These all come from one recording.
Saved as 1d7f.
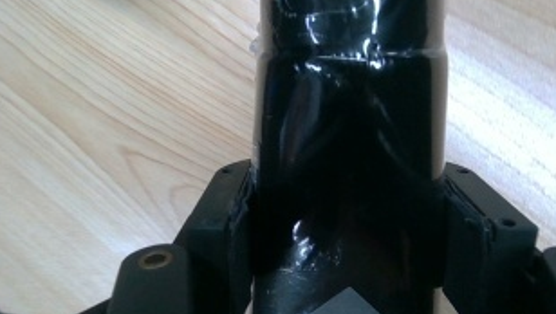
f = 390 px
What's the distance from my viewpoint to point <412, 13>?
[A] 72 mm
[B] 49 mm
A

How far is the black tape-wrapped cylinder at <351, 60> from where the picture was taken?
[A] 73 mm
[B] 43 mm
A

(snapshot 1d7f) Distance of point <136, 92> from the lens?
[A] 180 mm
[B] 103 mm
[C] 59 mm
A

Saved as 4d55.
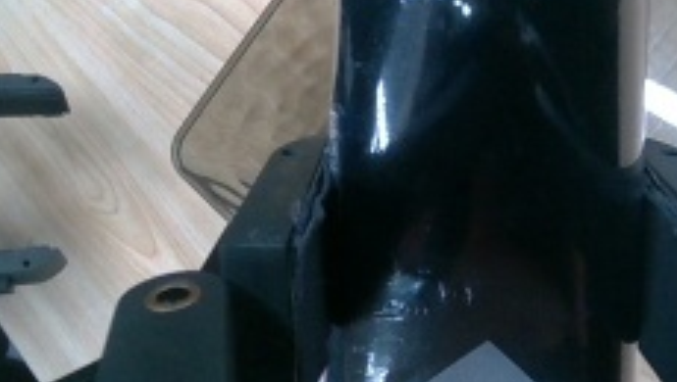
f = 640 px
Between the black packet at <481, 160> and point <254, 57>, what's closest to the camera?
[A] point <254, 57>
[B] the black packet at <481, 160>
B

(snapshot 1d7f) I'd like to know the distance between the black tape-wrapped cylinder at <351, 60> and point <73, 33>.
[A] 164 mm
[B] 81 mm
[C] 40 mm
A

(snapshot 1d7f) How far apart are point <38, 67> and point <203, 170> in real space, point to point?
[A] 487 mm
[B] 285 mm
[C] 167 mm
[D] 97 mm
D

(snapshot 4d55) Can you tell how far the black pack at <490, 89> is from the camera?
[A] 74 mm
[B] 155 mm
A

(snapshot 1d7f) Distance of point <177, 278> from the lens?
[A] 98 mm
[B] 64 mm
B

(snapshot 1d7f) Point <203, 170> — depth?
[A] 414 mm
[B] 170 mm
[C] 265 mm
B

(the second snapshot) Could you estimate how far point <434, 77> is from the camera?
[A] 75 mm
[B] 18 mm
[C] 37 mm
A

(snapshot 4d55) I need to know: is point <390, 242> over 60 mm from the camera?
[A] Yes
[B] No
A

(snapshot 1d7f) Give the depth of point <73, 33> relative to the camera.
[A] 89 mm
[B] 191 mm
B

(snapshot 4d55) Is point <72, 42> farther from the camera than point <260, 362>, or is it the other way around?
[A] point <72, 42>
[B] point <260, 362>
A

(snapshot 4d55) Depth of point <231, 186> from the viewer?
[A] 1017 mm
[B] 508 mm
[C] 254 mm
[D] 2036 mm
C

